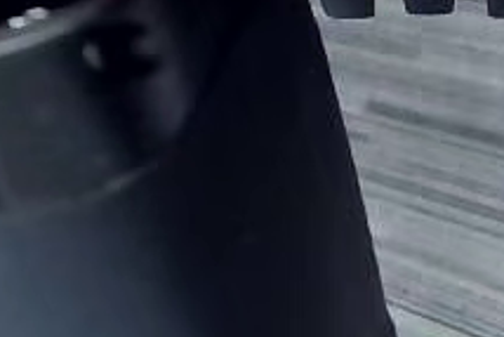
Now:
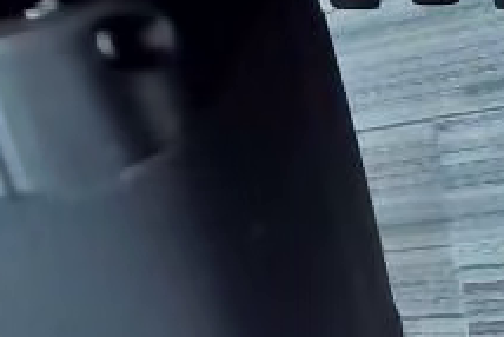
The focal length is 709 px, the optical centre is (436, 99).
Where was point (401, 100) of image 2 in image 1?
out of view
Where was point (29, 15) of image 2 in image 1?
on the gripper
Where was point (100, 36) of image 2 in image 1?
on the gripper
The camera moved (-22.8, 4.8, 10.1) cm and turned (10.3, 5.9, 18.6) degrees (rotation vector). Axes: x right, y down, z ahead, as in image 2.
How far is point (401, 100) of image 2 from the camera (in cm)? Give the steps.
Same point in image 1: out of view, so can't triangulate
Estimated depth ≈ 66.8 cm
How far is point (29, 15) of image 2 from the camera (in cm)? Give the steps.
Same point in image 1: it moves with the camera, so can't triangulate
Estimated depth ≈ 4.5 cm
